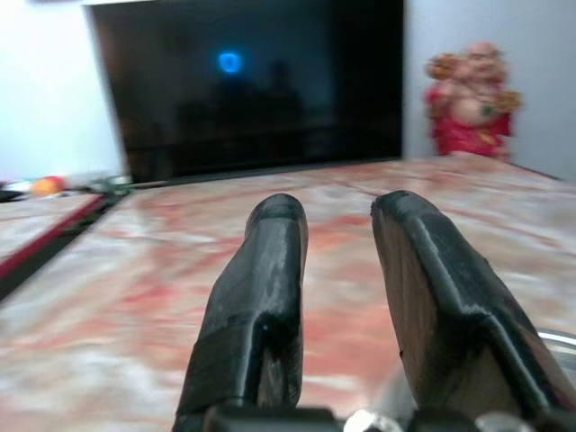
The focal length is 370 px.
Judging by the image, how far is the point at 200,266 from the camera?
467mm

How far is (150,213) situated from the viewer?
75.7cm

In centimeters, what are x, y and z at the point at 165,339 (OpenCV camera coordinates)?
(-11.4, 11.5, 33.3)

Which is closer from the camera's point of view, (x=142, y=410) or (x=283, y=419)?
(x=283, y=419)

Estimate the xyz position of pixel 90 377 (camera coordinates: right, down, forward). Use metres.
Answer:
(-0.162, 0.133, 0.295)

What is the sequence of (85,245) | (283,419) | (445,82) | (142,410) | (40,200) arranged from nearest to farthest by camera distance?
1. (283,419)
2. (142,410)
3. (85,245)
4. (40,200)
5. (445,82)

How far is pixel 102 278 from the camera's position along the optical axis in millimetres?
464

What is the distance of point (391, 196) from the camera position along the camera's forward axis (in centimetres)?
9.5

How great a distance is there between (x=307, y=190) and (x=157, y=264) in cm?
38.6

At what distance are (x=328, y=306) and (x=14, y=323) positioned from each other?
1.106 feet

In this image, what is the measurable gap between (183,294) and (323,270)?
0.164m

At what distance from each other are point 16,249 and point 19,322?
0.290m

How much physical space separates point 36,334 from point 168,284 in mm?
136

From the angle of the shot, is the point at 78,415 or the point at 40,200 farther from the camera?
the point at 40,200

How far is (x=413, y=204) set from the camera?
0.273 ft

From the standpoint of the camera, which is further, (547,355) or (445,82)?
(445,82)

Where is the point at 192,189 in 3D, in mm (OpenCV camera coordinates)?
(-236, -63, 888)

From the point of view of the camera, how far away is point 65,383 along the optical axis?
0.956ft

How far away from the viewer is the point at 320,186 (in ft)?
2.612

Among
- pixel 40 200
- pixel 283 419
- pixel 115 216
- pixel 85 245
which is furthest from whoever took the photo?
pixel 40 200

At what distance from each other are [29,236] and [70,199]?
0.257 m

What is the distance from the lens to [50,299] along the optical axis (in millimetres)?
429

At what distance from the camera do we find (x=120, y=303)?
40.3 cm
